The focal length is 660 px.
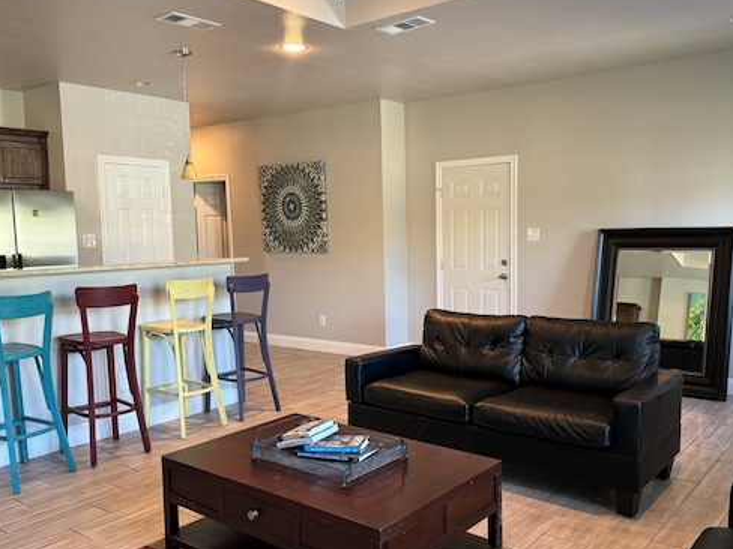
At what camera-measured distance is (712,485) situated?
10.6ft

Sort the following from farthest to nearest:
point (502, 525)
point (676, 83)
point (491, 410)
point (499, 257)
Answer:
point (499, 257)
point (676, 83)
point (491, 410)
point (502, 525)

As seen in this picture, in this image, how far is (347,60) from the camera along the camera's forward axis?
5064 millimetres

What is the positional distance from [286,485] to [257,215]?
229 inches

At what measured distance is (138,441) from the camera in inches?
168

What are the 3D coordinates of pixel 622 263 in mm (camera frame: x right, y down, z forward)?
(2138, -95, 5371)

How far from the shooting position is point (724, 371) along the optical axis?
4.80 meters

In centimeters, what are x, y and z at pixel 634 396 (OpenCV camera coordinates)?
(120, 55, 286)

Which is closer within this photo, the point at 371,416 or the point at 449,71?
the point at 371,416

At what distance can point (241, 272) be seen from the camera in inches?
322

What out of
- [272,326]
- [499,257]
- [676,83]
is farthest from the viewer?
[272,326]

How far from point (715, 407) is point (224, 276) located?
380cm

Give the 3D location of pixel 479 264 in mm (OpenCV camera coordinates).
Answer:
(1115, -95, 6396)

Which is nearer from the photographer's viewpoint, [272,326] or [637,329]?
[637,329]

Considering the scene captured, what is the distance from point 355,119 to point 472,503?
515cm

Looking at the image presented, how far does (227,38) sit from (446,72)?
1888 mm

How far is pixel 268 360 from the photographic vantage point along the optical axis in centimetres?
487

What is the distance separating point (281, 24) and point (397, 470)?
9.67 ft

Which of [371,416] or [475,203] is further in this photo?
[475,203]

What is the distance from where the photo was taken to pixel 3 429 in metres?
3.70

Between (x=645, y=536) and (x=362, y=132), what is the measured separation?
4.96m

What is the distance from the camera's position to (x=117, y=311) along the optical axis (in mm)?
4457

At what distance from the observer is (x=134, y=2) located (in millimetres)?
3765
